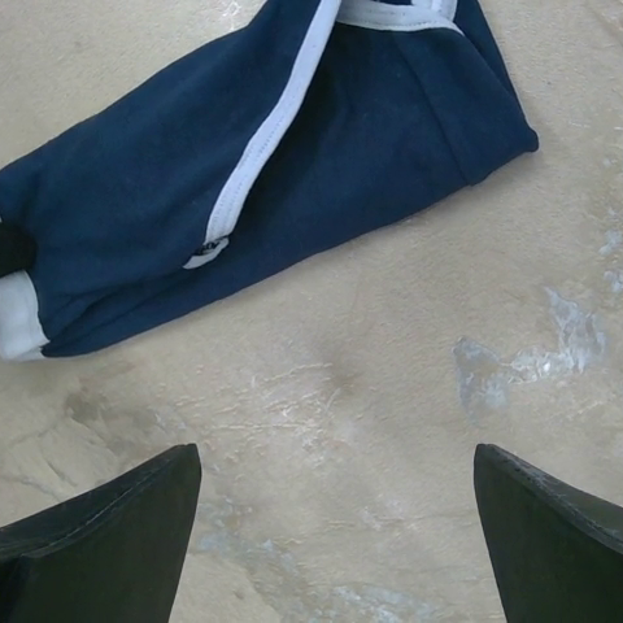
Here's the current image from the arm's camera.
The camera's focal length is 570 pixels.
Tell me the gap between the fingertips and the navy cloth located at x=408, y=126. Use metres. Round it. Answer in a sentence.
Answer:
That's about 0.12m.
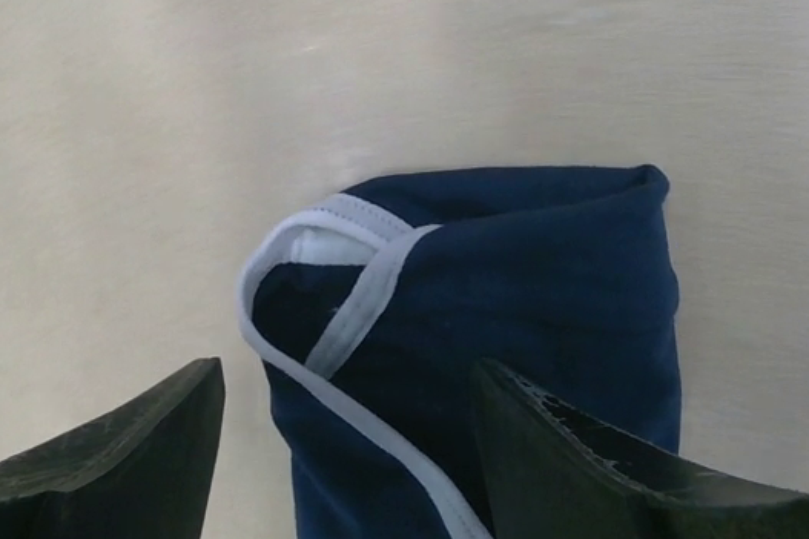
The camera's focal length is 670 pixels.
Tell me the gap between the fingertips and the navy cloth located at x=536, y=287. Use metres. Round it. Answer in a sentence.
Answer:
That's about 0.04m.
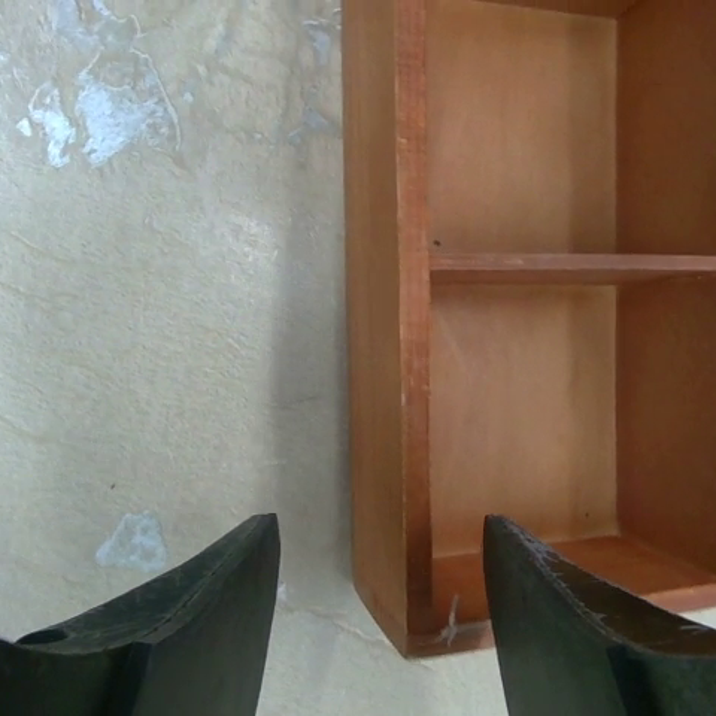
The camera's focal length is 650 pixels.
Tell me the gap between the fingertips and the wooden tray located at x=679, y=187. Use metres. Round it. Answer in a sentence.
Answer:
That's about 0.12m.
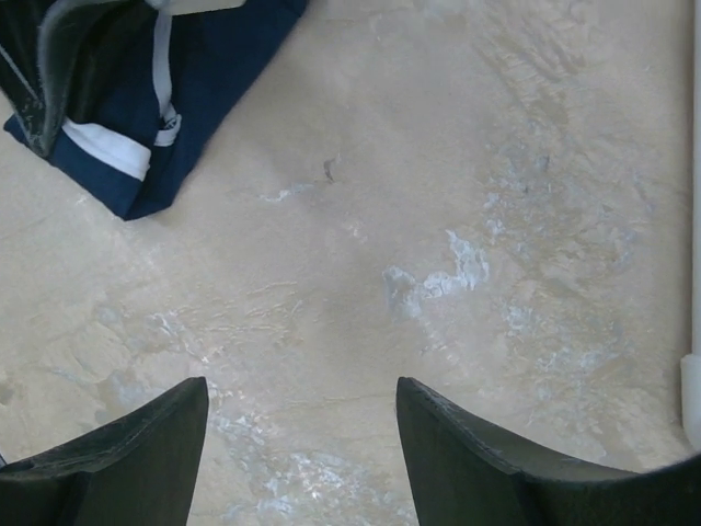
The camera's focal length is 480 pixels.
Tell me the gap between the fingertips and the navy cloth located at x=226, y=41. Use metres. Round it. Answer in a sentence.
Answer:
That's about 0.20m.
